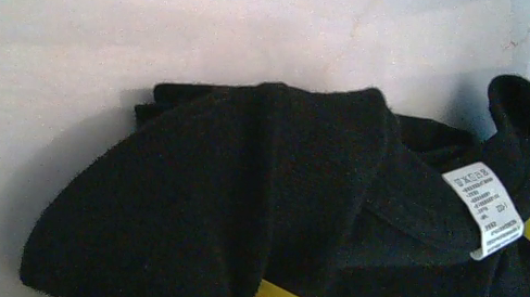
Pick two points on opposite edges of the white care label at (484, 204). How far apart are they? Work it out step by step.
Real span ≈ 2.7 cm
Opposite edges: (470, 165), (500, 248)
Span in the image = sqrt((500 - 470)^2 + (248 - 165)^2) = 88 px
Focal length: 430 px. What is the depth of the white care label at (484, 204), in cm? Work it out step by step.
Distance from the camera = focal length * real span / span in the image = 430 * 2.7 / 88 = 13.2 cm
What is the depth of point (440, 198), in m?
0.12
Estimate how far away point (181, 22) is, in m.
0.10
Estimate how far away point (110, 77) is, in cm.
8.5
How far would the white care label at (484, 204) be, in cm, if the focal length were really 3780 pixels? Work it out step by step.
Distance from the camera = focal length * real span / span in the image = 3780 * 2.7 / 88 = 116.0 cm
